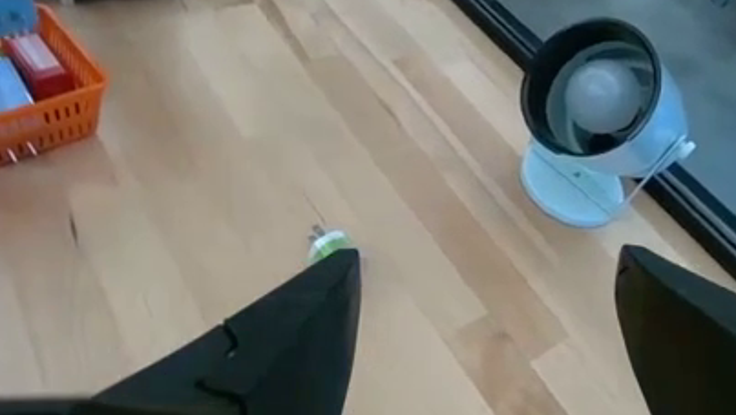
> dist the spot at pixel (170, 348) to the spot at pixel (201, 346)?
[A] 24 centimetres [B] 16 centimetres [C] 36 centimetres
[C]
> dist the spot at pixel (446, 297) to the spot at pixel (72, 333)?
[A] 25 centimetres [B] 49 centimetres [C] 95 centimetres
[A]
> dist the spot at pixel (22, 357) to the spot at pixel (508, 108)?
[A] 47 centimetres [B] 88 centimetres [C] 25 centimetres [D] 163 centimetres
[A]
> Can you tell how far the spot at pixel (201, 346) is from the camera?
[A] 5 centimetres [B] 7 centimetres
[B]
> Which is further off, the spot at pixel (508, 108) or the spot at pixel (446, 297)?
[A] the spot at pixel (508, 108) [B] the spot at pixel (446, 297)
[A]
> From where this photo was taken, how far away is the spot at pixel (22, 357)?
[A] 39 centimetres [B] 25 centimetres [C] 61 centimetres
[A]
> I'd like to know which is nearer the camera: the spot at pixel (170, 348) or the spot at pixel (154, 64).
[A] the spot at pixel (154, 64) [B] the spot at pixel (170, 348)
[B]
